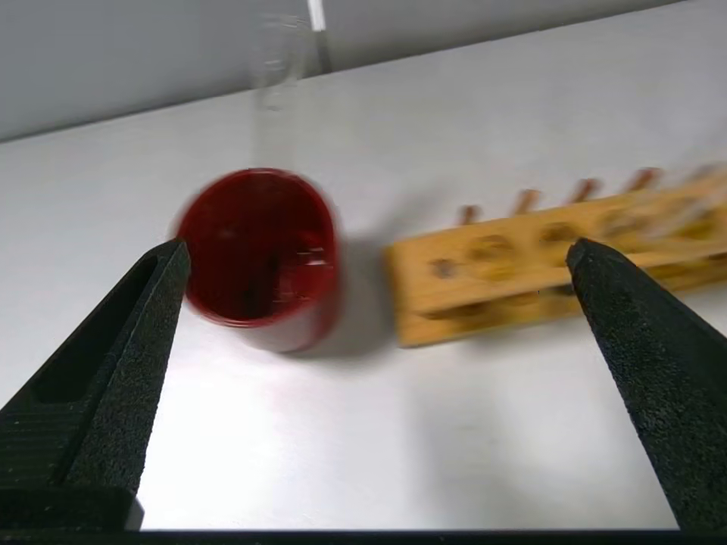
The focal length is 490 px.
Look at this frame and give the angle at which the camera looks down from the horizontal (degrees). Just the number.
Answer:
70
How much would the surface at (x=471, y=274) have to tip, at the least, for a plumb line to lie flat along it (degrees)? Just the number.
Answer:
85
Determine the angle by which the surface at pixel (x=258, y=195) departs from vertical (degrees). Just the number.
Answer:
6
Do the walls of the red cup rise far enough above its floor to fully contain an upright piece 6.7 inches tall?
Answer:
No.
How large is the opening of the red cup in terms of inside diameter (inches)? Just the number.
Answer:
3.0
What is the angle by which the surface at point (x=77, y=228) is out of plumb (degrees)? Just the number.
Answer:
90
